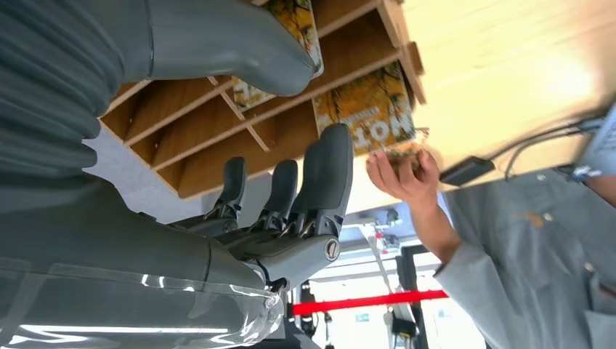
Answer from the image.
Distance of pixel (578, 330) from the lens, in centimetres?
Somewhere near 58.2 cm.
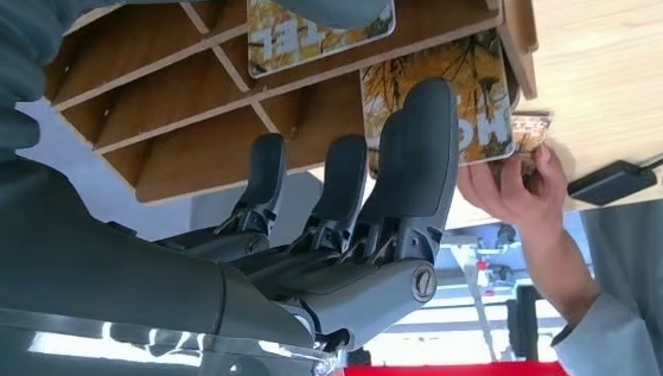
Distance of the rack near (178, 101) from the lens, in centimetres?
Somewhere near 22.7 cm.
